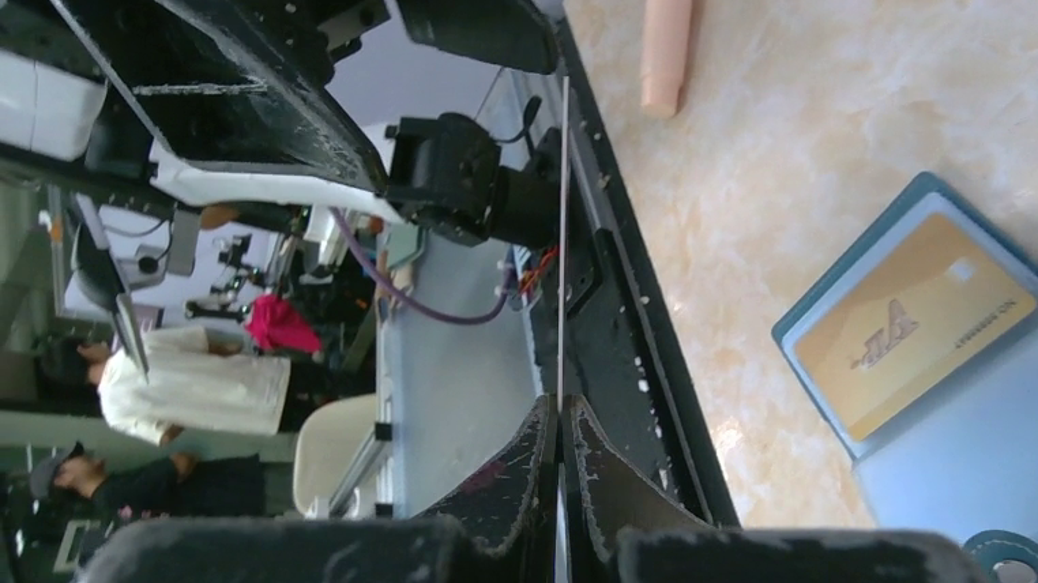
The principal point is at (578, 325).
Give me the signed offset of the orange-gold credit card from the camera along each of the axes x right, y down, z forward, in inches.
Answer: (5.5, -0.3, 9.1)
